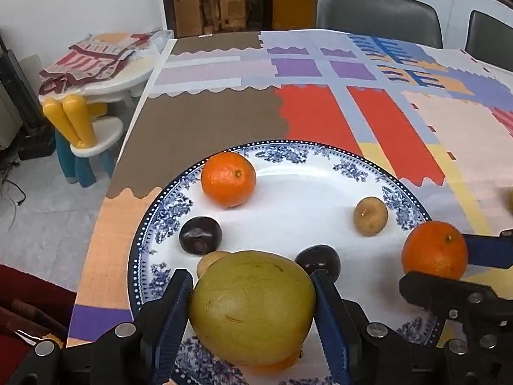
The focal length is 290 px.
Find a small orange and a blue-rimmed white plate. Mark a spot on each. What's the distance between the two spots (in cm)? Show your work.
Small orange: at (229, 175), depth ≈ 19.5 cm
Blue-rimmed white plate: at (309, 185), depth ≈ 22.9 cm
Gap in the image plane ≈ 6.2 cm
Depth gap = 22.9 − 19.5 = 3.4 cm
Distance = √(gap in the image plane² + depth gap²) = √(6.2² + 3.4²) = 7.1 cm
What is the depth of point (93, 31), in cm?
118.6
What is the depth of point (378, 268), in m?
0.180
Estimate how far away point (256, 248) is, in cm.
19.5
